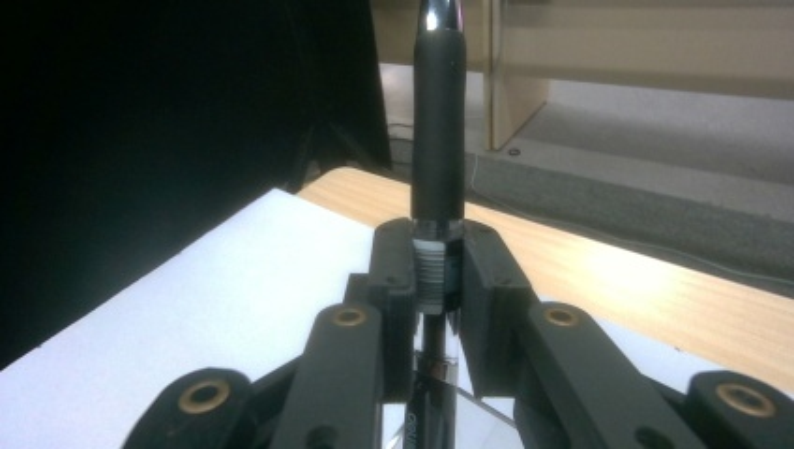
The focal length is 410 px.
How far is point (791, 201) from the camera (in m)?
1.309
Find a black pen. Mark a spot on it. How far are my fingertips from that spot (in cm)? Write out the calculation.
Where the fingertips would meet: pixel (428, 248), depth ≈ 11.2 cm
Black pen: pixel (439, 51), depth ≈ 8.5 cm
Ahead = object depth − fingertip depth = 8.5 − 11.2 = -2.7 cm
Right of the fingertips ≈ 0.0 cm
Down from the fingertips ≈ -4.3 cm
Straight-line distance = √(ahead² + right² + down²) = √((-2.7)² + 0.0² + (-4.3)²) = 5.1 cm
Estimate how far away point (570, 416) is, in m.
0.052
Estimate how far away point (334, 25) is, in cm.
105.5
